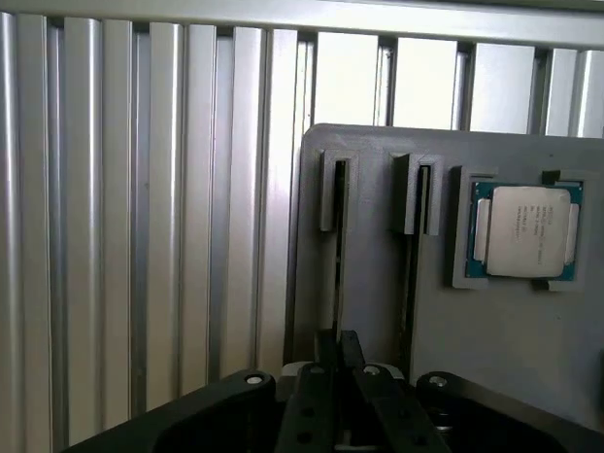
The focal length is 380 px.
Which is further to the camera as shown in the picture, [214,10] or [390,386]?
[214,10]

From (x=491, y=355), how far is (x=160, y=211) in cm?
18.3

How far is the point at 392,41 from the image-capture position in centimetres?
19.1

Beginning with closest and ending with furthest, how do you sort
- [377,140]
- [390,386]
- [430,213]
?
1. [390,386]
2. [430,213]
3. [377,140]

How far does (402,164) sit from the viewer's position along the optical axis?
0.17 m

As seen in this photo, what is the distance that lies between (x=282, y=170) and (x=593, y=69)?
0.17 metres

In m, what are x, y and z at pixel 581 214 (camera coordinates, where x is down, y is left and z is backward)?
(-0.006, -0.132, -0.178)

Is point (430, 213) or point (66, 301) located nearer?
point (430, 213)

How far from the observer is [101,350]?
194mm

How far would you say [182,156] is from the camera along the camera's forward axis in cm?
19.1

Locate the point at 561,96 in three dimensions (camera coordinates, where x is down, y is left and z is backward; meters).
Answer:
(-0.066, -0.133, -0.193)

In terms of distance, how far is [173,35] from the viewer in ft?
0.61

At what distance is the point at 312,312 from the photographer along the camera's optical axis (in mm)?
190

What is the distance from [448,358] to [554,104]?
0.14 metres

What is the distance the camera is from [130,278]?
0.19 meters

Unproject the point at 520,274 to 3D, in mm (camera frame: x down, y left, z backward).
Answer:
(22, -102, -176)

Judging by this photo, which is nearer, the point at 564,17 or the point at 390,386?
the point at 390,386

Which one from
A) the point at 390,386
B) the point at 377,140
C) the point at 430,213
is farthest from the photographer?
the point at 377,140

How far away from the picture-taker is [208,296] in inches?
7.65

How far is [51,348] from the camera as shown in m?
0.19

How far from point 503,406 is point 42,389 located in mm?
212

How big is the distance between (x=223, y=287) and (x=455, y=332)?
0.12 m

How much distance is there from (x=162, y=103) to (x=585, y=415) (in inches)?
10.62
